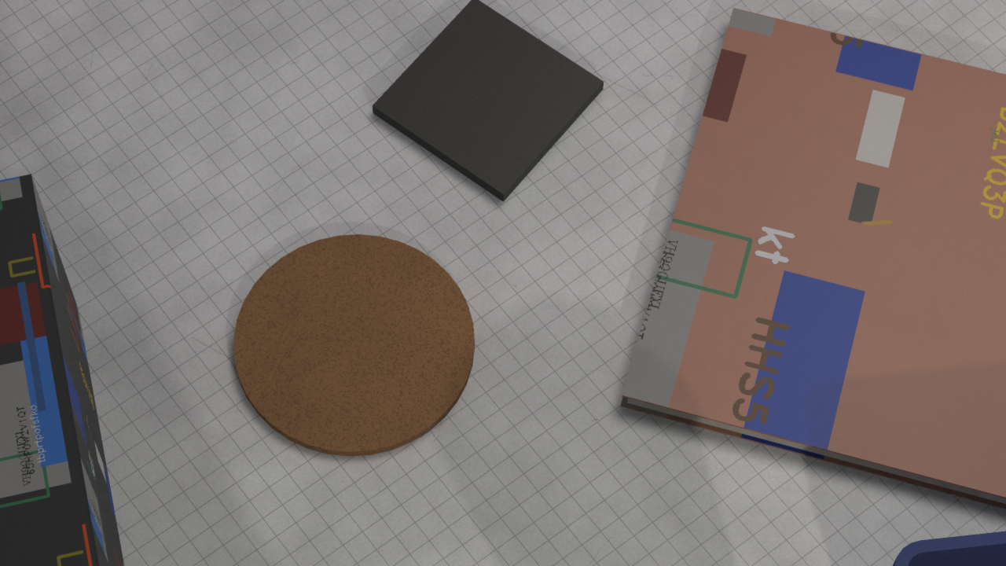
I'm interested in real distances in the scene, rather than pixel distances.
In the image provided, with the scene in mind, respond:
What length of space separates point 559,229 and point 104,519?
0.205m

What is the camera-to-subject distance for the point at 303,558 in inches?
29.83

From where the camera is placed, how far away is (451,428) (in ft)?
2.561

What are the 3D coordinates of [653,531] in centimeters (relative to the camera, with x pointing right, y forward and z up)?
(5.2, 76.4, -8.5)

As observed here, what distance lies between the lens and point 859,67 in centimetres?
84.0

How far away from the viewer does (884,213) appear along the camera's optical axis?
0.811m

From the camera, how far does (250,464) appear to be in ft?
2.536

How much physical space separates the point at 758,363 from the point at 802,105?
109mm

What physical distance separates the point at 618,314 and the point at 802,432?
0.264 ft

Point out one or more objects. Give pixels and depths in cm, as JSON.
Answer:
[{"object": "tile", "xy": [488, 98], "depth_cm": 83.6}]

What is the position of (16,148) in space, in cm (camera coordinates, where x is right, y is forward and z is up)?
(-18.2, 82.9, 5.0)

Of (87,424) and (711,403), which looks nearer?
(87,424)

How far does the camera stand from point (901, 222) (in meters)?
0.810

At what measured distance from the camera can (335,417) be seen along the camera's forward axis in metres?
0.777

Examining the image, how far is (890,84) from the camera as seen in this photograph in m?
0.837

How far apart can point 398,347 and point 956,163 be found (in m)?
0.217

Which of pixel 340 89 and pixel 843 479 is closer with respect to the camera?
pixel 843 479

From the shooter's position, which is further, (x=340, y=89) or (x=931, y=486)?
(x=340, y=89)
